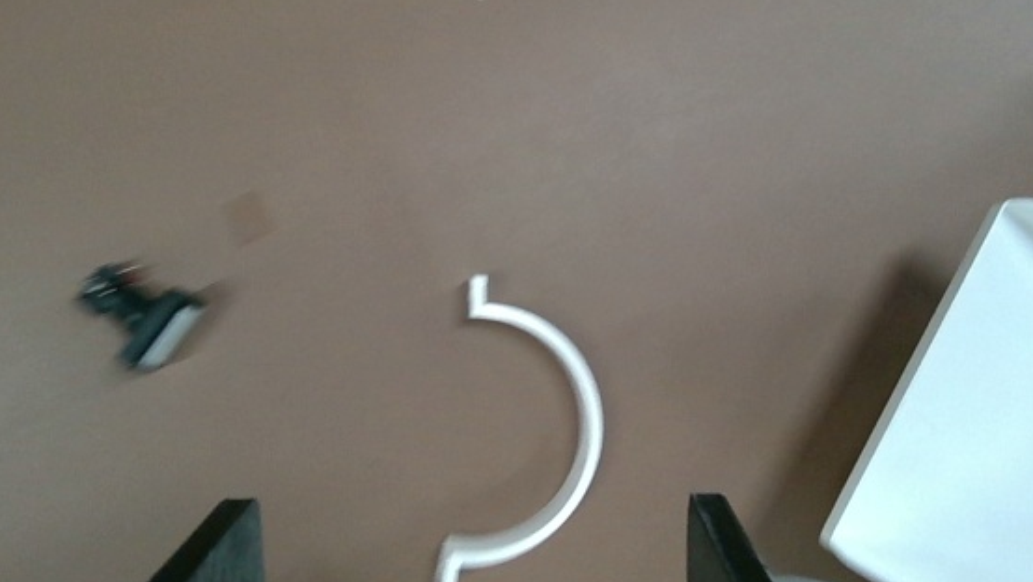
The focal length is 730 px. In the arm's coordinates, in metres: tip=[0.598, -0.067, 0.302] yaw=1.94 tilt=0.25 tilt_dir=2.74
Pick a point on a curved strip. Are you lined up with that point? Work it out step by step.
Curved strip: pixel (463, 553)
Where the gripper would land: (428, 379)
Gap right in the image ≈ 0.019 m
Gap up in the image ≈ -0.106 m
Image right, in the arm's axes = (cos(yaw), sin(yaw)) = (cos(1.94), sin(1.94)) = (-0.361, 0.933)
Image up, in the arm's axes = (-sin(yaw), cos(yaw)) = (-0.933, -0.361)
Move = gap right · image right + gap up · image up = 0.019 · (-0.361, 0.933) + (-0.106) · (-0.933, -0.361) = (0.092, 0.056) m
Target = tip + move = (0.598, -0.067) + (0.092, 0.056) = (0.690, -0.011) m
Distance to move = √(0.092² + 0.056²) = 0.108 m
Lined up (within 0.02 m)? 0.108 ≥ 0.02, so no
